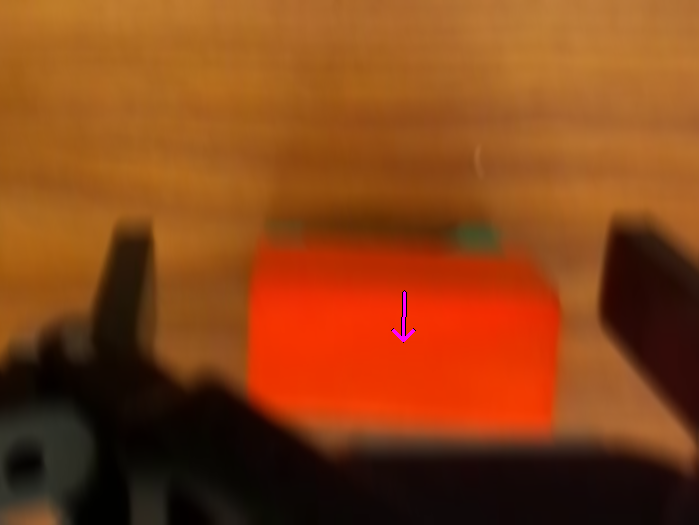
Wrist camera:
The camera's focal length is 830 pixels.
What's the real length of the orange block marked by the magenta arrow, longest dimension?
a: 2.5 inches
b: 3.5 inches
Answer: a
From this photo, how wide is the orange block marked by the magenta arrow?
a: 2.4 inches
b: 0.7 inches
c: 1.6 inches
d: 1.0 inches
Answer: c
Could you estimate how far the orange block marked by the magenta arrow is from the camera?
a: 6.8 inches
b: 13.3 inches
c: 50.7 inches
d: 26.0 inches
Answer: a
